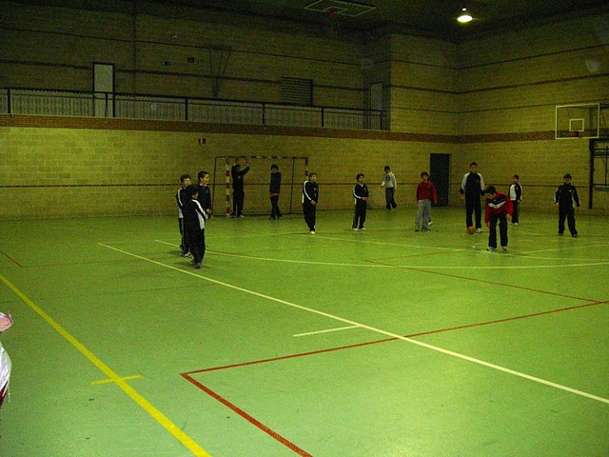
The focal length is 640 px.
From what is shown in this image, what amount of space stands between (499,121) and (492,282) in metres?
22.7

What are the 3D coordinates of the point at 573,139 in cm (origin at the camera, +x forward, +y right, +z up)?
(2805, 1171, 388)

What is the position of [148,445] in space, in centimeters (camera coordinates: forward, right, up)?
(412, -99, -138)

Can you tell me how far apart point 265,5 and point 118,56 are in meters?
6.66

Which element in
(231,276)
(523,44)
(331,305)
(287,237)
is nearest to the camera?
(331,305)

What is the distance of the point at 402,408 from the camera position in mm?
4770

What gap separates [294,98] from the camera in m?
31.0

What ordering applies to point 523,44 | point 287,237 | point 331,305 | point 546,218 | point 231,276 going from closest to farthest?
point 331,305 < point 231,276 < point 287,237 < point 546,218 < point 523,44

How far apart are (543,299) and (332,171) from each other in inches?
848

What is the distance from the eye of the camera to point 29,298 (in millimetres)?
9047

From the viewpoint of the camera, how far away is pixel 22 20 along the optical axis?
24875 mm

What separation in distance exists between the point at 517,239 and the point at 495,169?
605 inches

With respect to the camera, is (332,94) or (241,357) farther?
(332,94)

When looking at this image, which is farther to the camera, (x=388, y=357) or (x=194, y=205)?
(x=194, y=205)

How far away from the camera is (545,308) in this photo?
8352 mm

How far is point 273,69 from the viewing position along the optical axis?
30.5 m

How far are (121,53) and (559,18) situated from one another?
62.5 ft

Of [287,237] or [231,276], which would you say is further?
[287,237]

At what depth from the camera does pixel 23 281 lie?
1043 cm

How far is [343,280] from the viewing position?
10.6m

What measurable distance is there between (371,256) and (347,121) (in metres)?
19.1

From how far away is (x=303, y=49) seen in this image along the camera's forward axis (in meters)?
31.1

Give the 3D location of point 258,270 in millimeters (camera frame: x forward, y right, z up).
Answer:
(11609, -832, -764)
